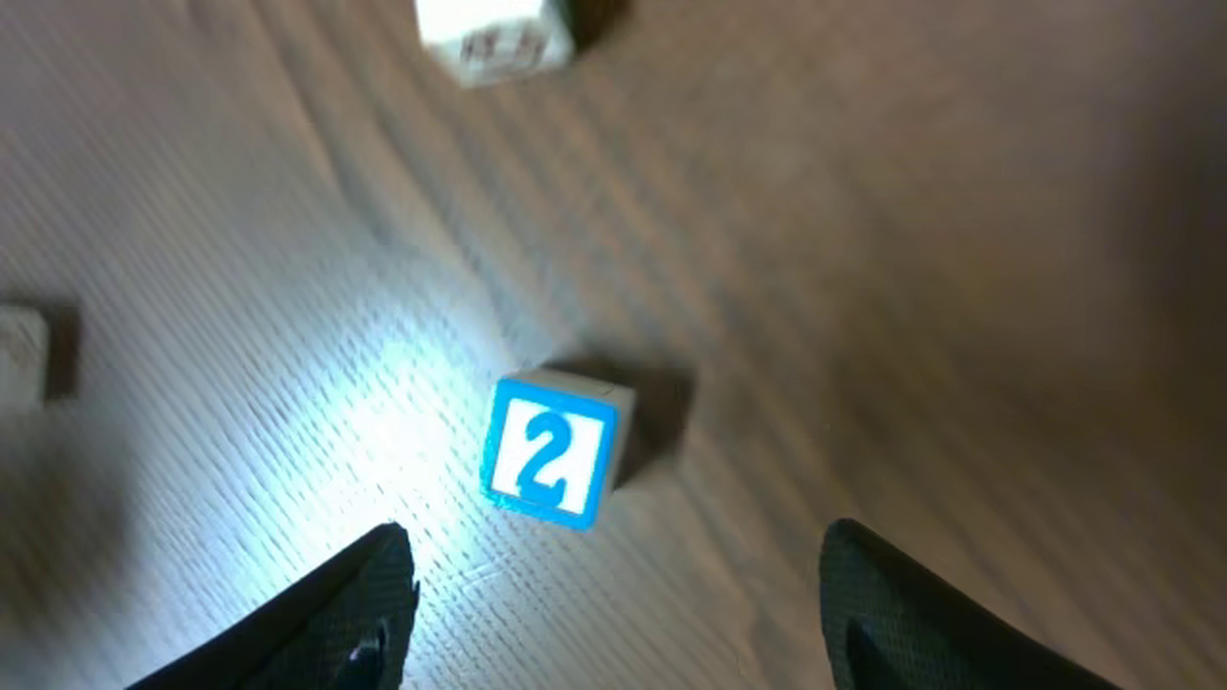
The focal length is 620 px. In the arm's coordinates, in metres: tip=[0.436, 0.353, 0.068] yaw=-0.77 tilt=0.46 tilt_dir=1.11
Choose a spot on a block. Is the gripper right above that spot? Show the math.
Block: at (560, 413)
Where the gripper would land: (650, 472)
Gap right in the picture ≈ -0.018 m
Gap up in the picture ≈ 0.019 m
Picture right, in the arm's axes = (cos(yaw), sin(yaw)) = (cos(-0.77), sin(-0.77)) = (0.718, -0.696)
Picture up, in the arm's axes = (-sin(yaw), cos(yaw)) = (0.696, 0.718)
Move = gap right × picture right + gap up × picture up = -0.018 × (0.718, -0.696) + 0.019 × (0.696, 0.718) = (0.000, 0.026) m
Goal = tip + move = (0.436, 0.353) + (0.000, 0.026) = (0.436, 0.379) m
Distance to move = √(0.000² + 0.026²) = 0.026 m
Lined up (within 0.02 m)? 0.026 ≥ 0.02, so no
